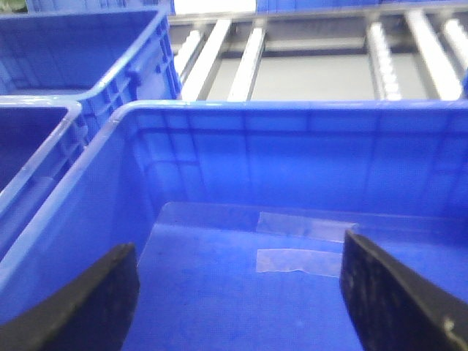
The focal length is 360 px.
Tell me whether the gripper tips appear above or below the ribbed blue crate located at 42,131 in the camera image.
below
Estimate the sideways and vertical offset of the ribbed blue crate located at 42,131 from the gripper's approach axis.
left 0.249 meters, down 0.051 meters
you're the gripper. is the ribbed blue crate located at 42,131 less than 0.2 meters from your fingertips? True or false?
false
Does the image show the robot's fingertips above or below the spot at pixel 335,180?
below
